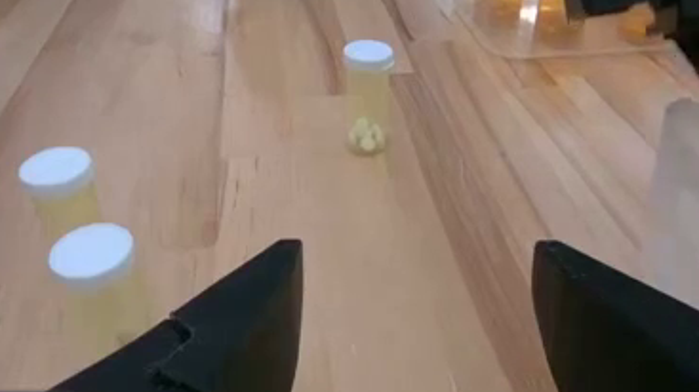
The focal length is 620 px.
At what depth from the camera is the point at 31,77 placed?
1.429 feet

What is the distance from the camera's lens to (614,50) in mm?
473

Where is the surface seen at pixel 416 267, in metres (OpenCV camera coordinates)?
(0.032, 0.033, 0.291)

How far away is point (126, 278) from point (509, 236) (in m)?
0.182

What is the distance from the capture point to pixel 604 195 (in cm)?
33.2

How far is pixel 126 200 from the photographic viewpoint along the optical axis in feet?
1.078

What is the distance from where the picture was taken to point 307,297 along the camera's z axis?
0.906 feet

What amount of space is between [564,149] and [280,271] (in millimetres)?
311

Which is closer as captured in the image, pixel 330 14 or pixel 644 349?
pixel 644 349

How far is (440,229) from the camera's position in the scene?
1.023 ft

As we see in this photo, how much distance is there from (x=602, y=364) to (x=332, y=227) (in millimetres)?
235

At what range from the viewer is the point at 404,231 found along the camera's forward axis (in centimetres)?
31.1

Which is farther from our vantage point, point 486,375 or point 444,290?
point 444,290

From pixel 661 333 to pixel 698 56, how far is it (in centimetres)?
21.6

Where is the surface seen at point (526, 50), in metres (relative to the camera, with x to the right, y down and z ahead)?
(0.136, -0.112, 0.462)

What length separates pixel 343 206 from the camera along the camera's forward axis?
1.067 feet
